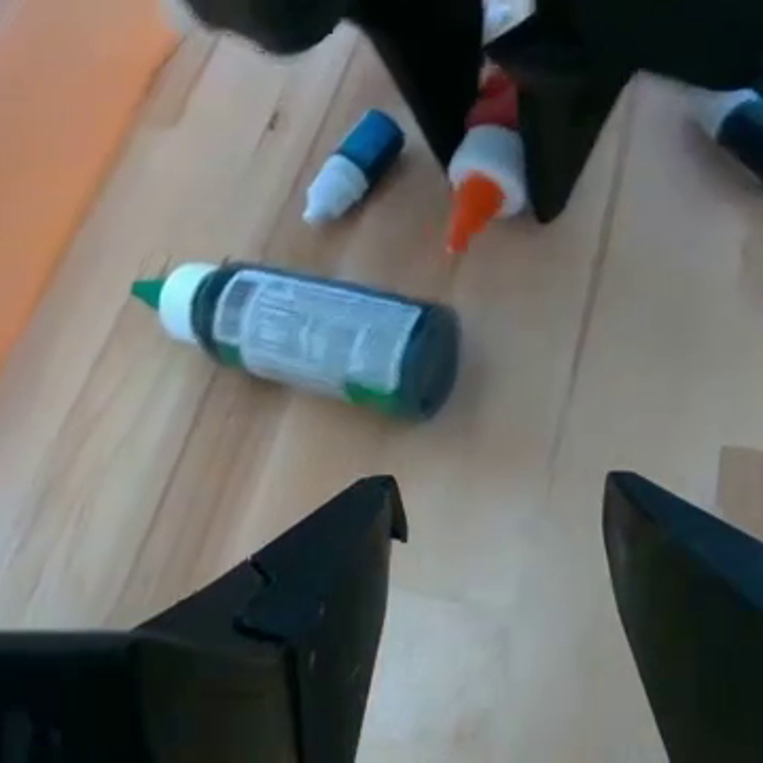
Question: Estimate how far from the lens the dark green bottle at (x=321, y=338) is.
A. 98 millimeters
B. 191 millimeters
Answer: B. 191 millimeters

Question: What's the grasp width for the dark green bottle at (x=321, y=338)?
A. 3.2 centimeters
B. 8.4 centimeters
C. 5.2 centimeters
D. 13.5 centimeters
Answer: A. 3.2 centimeters

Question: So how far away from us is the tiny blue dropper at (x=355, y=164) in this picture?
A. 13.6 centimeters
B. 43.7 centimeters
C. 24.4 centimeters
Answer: C. 24.4 centimeters

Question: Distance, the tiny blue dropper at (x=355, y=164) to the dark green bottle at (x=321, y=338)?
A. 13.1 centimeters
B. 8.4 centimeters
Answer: B. 8.4 centimeters

